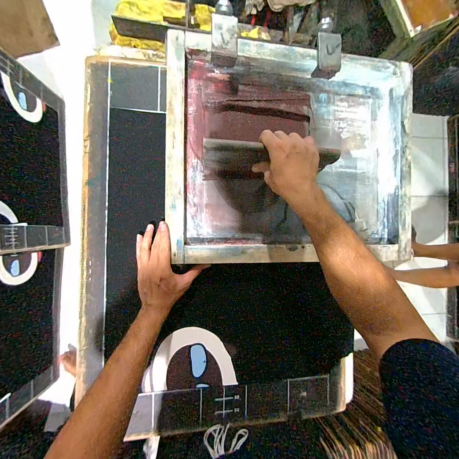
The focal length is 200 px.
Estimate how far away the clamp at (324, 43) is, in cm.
45.2
